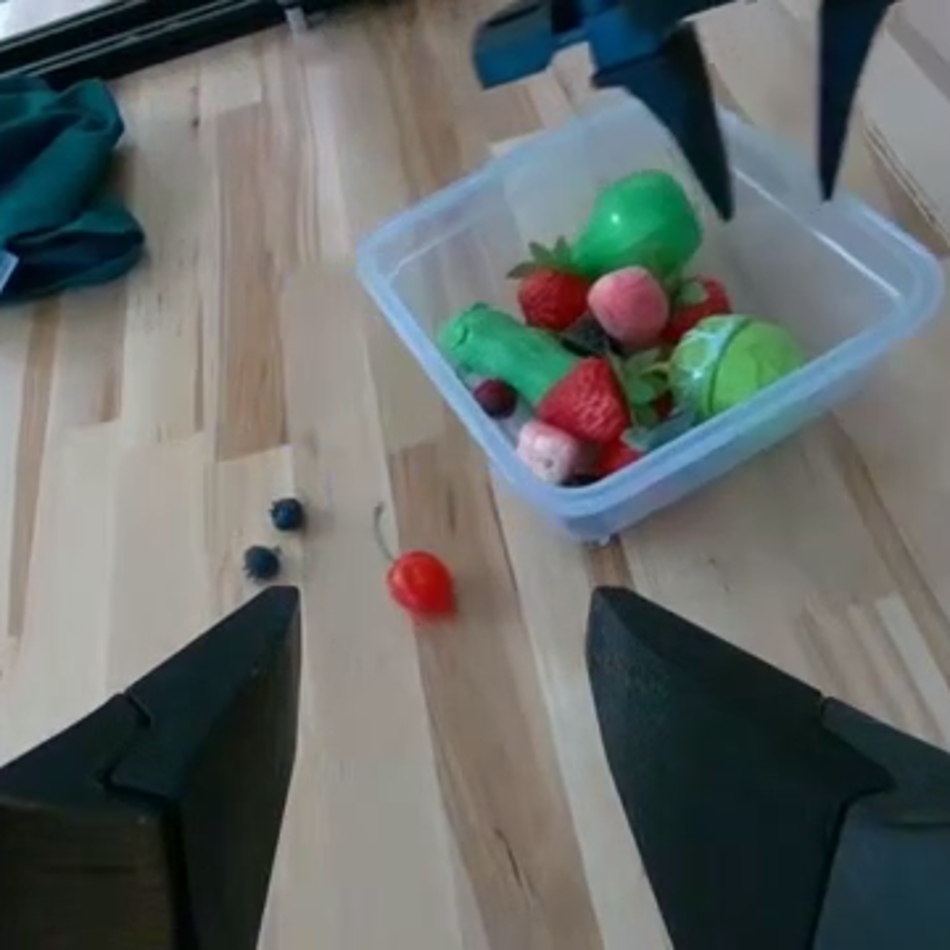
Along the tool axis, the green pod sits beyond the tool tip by 25.2 cm.
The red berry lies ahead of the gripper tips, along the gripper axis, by 20.3 cm.
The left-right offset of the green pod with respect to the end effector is 4.3 cm right.
